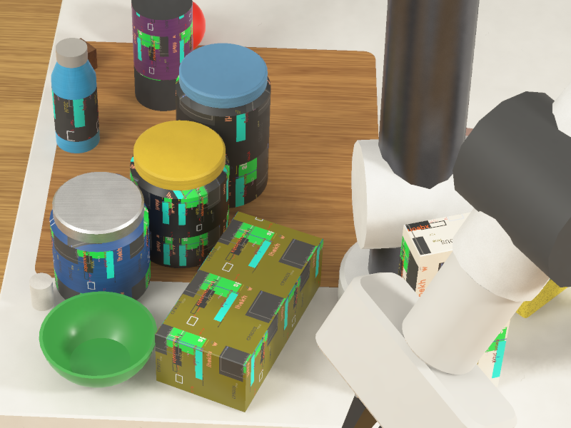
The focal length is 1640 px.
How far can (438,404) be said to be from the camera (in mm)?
1101

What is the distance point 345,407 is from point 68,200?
30.0 centimetres

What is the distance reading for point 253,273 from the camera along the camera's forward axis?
142.3 centimetres

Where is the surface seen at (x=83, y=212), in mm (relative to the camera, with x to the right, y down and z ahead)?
(-174, -2, 1414)

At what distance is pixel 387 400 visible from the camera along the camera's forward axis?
113.2cm

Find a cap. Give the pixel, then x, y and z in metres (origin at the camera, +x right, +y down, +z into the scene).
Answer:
[41, 292], at (-0.215, 0.069, 1.449)

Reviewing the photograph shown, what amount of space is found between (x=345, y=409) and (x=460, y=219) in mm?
206

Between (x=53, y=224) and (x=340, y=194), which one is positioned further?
(x=340, y=194)

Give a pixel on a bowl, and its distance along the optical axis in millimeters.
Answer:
(98, 338), 1438 millimeters

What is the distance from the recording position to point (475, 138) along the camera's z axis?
1.047 m

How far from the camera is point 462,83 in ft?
4.285

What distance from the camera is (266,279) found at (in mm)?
1418

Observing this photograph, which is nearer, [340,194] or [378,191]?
[378,191]

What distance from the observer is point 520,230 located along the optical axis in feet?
3.358

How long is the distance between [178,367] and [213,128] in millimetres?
236

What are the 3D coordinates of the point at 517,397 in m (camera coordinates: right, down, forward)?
(0.200, 0.158, 1.410)

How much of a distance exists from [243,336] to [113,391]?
0.413 ft

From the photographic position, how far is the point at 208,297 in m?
1.400

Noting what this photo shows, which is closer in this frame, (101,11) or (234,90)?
(234,90)
